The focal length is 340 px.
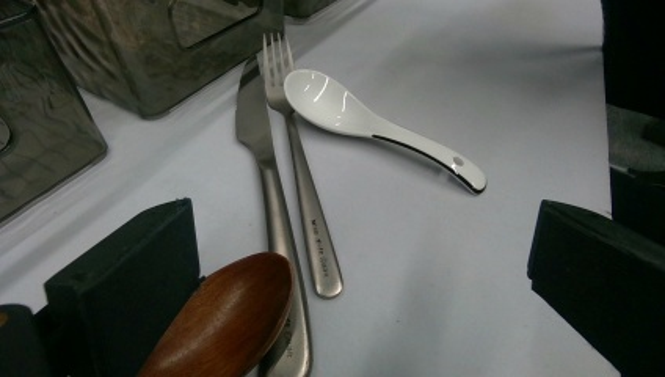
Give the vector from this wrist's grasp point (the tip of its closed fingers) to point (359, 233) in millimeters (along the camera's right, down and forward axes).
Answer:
(4, 14, 54)

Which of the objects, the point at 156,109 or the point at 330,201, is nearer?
the point at 330,201

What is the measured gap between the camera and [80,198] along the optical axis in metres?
0.17

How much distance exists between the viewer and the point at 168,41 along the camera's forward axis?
198 mm

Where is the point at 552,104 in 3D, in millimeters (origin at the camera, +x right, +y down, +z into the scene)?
(169, -65, 259)

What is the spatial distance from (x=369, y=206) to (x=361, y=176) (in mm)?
21

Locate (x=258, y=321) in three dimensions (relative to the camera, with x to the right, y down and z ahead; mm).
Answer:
(-26, 46, 117)

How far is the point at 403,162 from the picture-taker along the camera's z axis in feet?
0.67

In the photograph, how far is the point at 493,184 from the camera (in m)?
0.20

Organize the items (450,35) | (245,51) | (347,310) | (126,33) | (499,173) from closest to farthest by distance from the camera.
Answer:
(347,310) → (126,33) → (499,173) → (245,51) → (450,35)

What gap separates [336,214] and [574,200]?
0.453ft

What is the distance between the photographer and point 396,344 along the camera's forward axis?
13.3 cm

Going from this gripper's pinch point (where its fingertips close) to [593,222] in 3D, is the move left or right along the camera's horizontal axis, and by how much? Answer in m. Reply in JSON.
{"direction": "right", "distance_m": 0.047}

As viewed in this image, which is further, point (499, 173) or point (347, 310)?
point (499, 173)

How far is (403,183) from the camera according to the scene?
193 mm

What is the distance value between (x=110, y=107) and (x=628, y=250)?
26.1 centimetres

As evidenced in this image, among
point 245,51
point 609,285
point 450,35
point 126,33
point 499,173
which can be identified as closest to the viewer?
point 609,285

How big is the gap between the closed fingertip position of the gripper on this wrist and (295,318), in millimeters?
52

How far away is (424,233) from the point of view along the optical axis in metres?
0.17

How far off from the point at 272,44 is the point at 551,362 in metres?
0.27

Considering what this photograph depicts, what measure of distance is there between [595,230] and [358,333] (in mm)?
93

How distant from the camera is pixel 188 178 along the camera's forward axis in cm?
18.4

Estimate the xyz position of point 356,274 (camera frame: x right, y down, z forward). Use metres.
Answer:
(0.011, 0.038, 0.153)

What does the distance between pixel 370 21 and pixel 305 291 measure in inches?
11.41

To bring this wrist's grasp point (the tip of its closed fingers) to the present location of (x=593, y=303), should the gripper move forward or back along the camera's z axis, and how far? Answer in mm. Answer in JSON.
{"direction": "back", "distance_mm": 43}

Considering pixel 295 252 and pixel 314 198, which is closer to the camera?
pixel 295 252

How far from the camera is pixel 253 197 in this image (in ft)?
0.58
